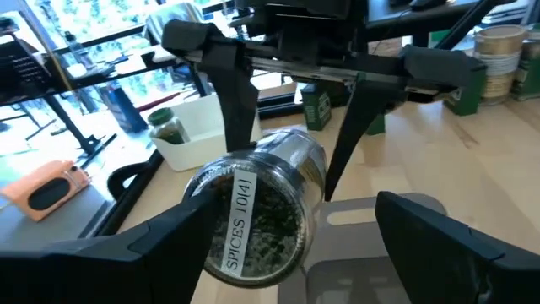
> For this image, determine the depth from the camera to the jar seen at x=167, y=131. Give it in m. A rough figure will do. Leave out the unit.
0.47
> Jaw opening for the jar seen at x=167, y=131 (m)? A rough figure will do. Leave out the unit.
0.06
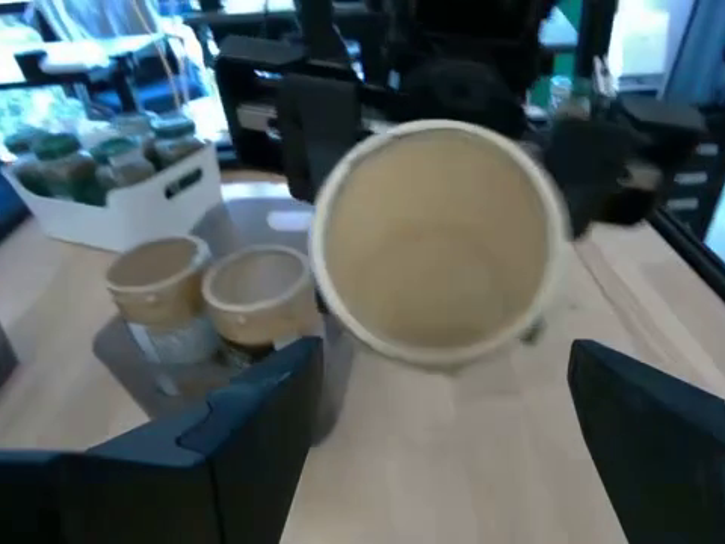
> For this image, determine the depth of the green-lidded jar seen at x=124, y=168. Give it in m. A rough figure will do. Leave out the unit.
0.46
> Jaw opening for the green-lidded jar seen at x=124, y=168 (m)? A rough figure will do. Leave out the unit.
0.04
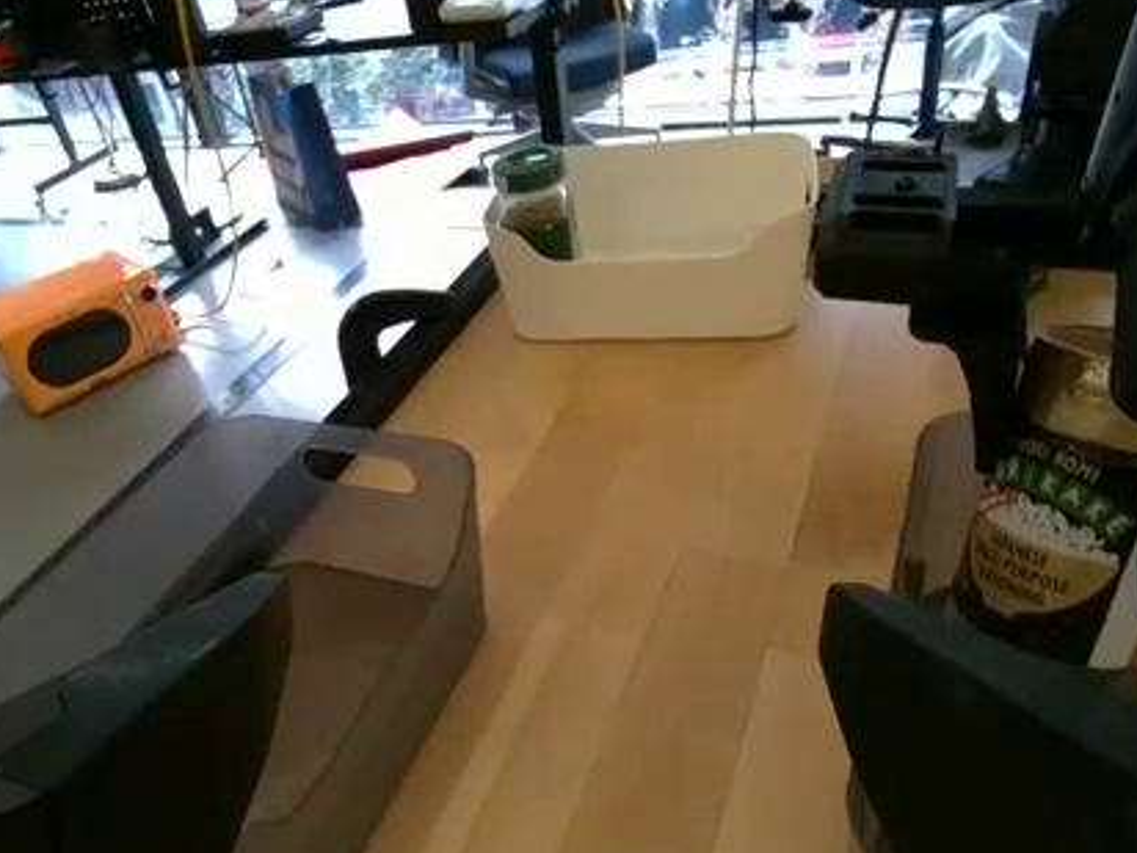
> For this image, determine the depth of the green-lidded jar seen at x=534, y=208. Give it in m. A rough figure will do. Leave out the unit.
0.53
